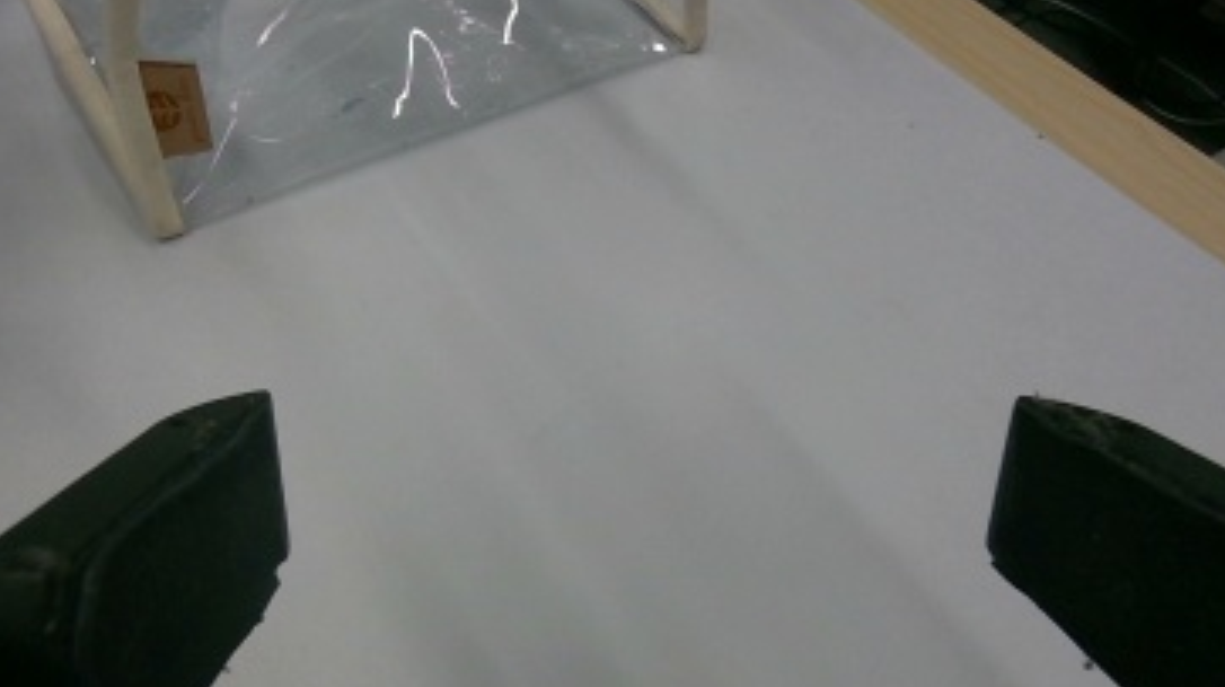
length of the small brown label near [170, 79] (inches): 1.2
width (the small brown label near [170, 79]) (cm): 1.7
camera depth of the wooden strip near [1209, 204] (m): 0.338
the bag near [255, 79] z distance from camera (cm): 31.1
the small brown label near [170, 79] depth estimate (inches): 9.4
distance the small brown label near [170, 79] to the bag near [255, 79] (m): 0.077
